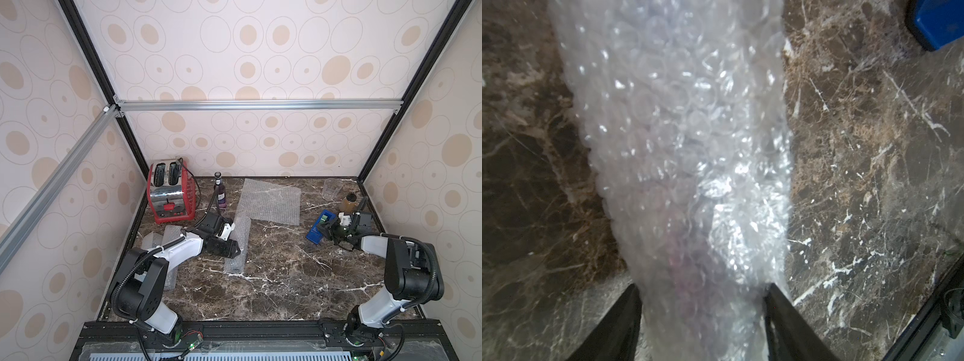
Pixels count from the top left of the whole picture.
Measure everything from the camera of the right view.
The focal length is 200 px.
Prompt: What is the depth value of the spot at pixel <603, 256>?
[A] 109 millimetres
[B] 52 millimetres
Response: A

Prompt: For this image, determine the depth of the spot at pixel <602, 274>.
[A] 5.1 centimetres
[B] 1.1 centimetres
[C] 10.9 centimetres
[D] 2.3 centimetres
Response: C

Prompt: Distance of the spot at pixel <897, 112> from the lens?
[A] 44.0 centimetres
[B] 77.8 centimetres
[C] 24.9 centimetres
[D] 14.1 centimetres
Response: C

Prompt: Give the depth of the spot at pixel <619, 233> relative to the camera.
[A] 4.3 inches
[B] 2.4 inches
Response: A

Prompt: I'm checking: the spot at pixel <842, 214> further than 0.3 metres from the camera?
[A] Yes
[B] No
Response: B

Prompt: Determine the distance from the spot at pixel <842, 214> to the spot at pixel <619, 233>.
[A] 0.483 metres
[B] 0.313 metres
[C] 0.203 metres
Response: C

